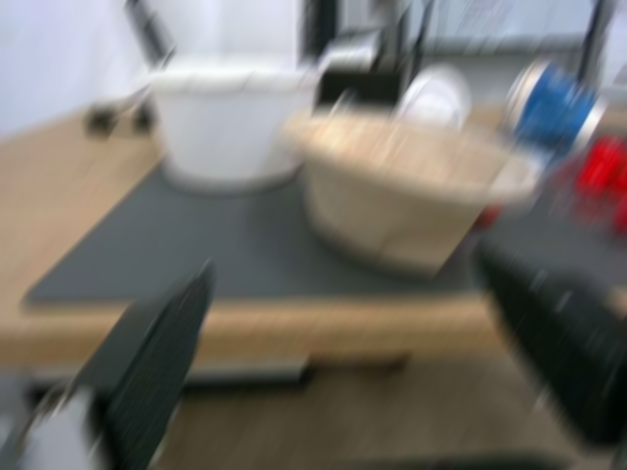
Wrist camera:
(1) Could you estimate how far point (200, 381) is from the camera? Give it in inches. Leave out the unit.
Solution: 43.1
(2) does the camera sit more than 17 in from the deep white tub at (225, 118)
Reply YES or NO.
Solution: NO
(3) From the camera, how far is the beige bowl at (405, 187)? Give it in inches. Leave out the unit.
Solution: 7.2
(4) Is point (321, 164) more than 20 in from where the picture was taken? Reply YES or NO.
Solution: NO
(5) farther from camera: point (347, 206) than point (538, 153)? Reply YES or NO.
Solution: NO
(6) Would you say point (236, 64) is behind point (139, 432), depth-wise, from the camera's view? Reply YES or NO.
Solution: YES
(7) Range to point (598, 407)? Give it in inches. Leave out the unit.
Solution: 2.7
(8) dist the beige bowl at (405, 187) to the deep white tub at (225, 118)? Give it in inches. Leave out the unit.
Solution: 8.4
